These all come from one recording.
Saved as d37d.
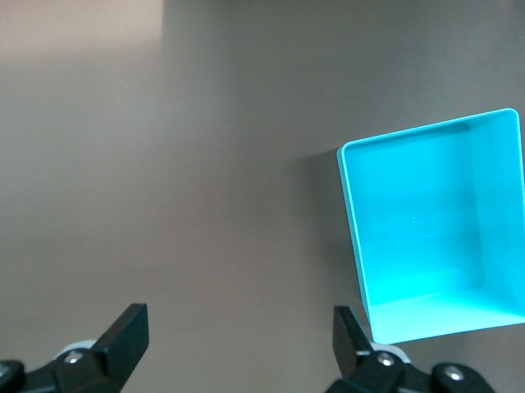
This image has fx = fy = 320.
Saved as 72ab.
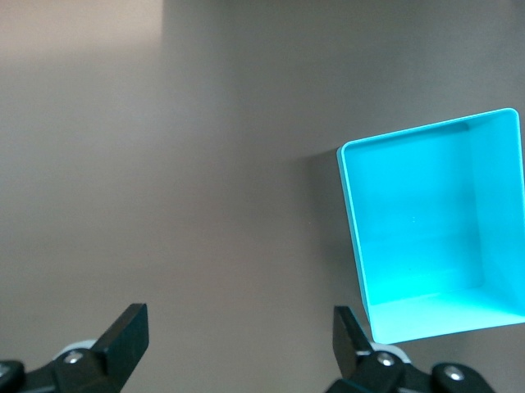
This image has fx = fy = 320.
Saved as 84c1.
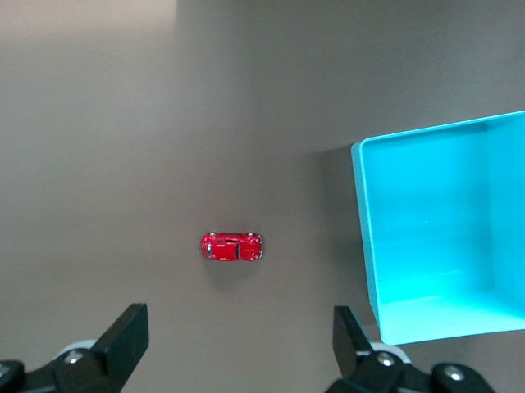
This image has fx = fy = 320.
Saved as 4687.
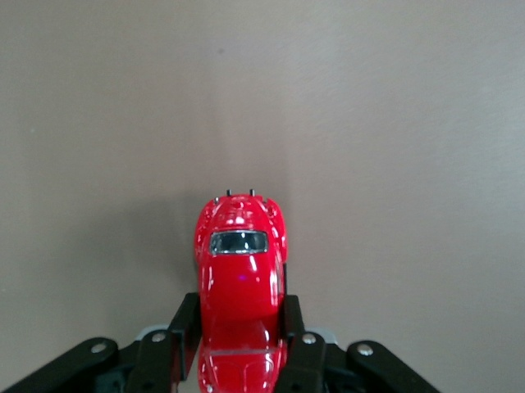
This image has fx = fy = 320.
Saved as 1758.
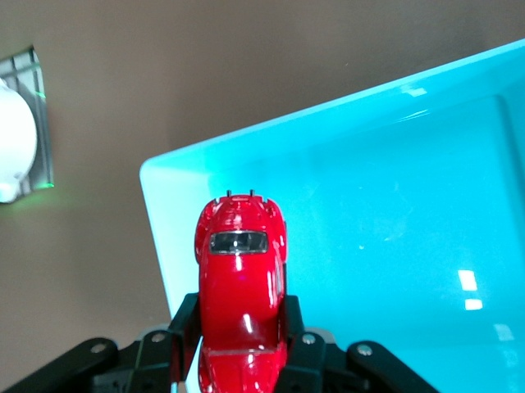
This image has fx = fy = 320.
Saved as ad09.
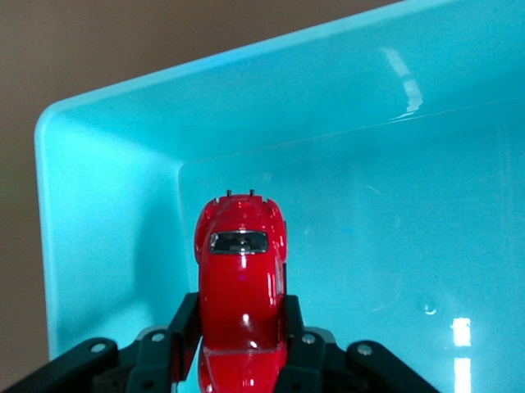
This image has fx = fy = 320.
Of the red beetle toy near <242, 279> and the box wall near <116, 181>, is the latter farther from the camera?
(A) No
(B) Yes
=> B
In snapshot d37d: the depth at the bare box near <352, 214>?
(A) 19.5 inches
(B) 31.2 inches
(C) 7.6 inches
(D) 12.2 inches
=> A
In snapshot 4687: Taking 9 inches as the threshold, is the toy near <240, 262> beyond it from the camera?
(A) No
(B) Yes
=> A
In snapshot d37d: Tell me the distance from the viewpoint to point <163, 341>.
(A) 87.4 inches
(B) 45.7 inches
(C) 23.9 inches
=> C
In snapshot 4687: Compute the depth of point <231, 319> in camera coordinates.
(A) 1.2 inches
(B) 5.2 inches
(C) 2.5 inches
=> B
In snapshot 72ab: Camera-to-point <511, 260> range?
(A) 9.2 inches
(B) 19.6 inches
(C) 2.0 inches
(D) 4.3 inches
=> B
